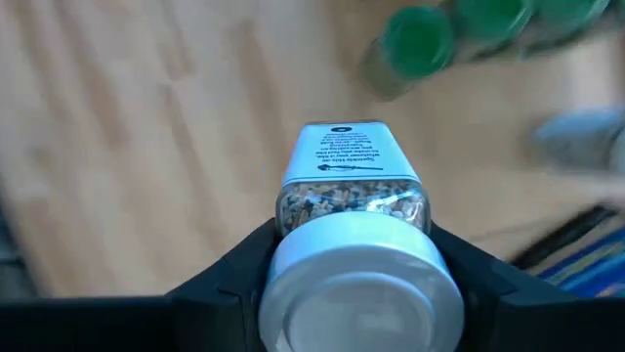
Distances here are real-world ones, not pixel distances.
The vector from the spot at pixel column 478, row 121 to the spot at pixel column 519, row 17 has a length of 12.7 centimeters.
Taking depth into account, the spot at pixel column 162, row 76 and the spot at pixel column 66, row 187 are 17.9 centimeters apart.
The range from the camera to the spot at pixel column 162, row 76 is 35.1 centimeters.
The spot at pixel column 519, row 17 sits 18.7 centimeters from the camera.
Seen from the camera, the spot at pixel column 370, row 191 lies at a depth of 8.4 centimeters.
